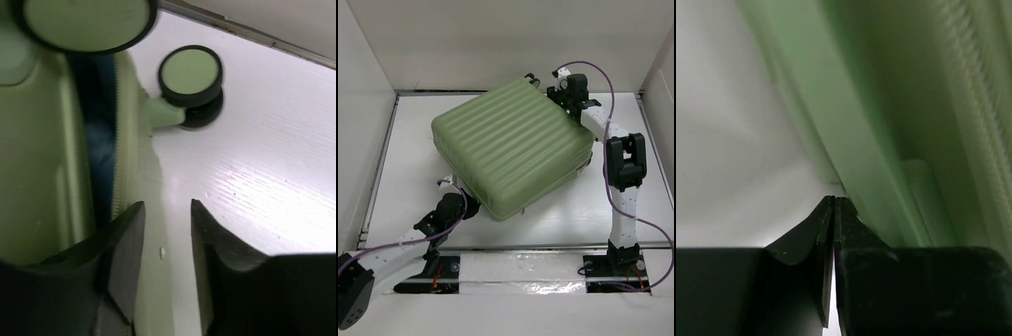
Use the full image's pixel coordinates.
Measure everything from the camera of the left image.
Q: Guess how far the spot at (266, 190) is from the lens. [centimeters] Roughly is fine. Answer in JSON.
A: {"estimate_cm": 26}
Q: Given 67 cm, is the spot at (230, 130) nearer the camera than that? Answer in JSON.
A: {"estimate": true}
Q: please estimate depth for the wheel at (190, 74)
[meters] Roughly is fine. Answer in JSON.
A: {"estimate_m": 0.23}
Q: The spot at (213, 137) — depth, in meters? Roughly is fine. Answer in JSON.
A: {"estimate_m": 0.27}
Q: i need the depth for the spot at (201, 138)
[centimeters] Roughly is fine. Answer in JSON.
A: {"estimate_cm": 27}
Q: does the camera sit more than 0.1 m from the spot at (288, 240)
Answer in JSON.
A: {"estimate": true}
